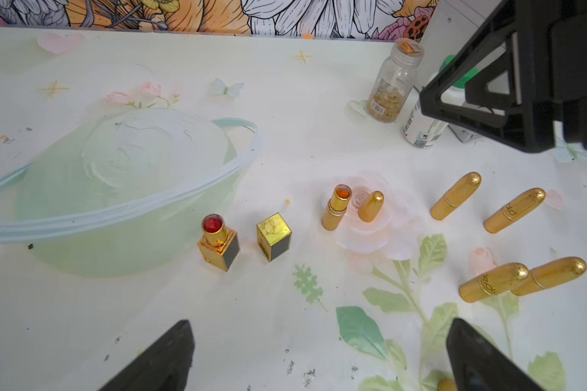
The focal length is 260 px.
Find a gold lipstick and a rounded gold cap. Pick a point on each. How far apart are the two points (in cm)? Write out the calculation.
Gold lipstick: at (528, 200), depth ≈ 26.9 cm
Rounded gold cap: at (368, 210), depth ≈ 28.1 cm
Gap in the image plane ≈ 16.4 cm
Depth gap = 28.1 − 26.9 = 1.2 cm
Total distance = √(gap in the image plane² + depth gap²) = √(16.4² + 1.2²) = 16.4 cm
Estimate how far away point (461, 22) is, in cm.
35.2
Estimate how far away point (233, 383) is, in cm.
19.7
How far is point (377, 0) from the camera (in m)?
0.495
